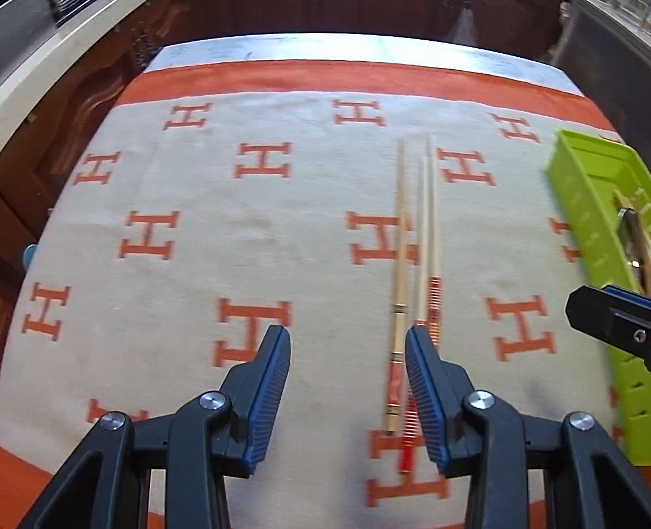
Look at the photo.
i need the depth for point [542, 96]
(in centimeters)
36.2 centimeters, roughly.
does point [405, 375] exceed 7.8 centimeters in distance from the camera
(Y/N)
Y.
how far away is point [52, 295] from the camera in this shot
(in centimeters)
That's 21.2 centimeters.
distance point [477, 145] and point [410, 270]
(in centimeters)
I get 16.2 centimeters.
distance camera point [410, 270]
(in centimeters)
Point [410, 270] sits about 22.9 centimeters away.
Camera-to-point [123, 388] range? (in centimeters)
It's 18.3 centimeters away.
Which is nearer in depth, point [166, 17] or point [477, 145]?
That would be point [477, 145].
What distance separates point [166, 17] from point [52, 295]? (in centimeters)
roughly 65.2 centimeters
